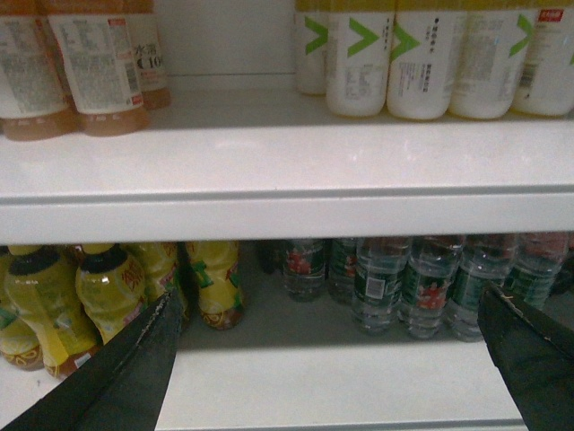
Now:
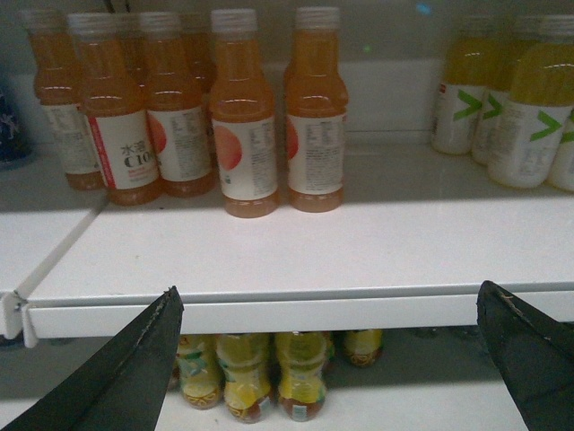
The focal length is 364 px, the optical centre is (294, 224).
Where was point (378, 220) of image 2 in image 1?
[171, 144]
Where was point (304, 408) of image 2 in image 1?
hidden
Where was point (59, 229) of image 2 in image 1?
out of view
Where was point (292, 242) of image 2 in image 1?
[53, 162]
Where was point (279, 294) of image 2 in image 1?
out of view
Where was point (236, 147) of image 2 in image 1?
out of view
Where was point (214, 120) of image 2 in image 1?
out of view
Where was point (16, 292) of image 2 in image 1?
out of view
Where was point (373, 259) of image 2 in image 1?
[122, 174]
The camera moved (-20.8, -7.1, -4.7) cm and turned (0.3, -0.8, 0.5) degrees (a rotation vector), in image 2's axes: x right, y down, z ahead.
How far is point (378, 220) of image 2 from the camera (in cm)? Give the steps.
In image 1: (171, 144)
Lens distortion: small
Without the rotation = (171, 144) rotated by (-0.3, 0.8, -0.5) degrees = (176, 147)
Parallax in x = 176 - 378 = -202 px
Pixels from centre = 176 - 294 = -118 px
Depth = (focal length * move right - pixels from centre * move ahead) / parallax = (364 * (-20.8) - (-118) * (-4.7)) / (-202) = (-7571.2 - 554.6) / (-202) = -8125.8 / (-202) = 40.2 cm
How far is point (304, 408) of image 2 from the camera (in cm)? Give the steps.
In image 1: hidden, so can't triangulate
Depth by eye: about 47.5 cm
